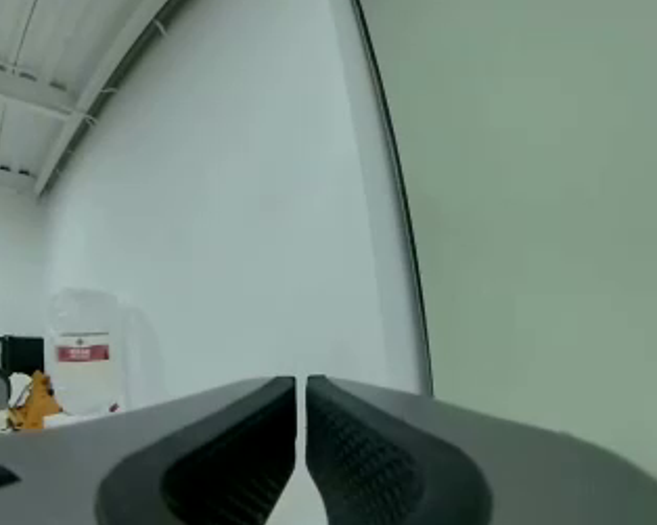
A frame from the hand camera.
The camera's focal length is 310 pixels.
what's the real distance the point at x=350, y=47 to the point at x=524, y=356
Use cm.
~80cm
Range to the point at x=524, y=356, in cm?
The depth is 55cm.
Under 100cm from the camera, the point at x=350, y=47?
Yes
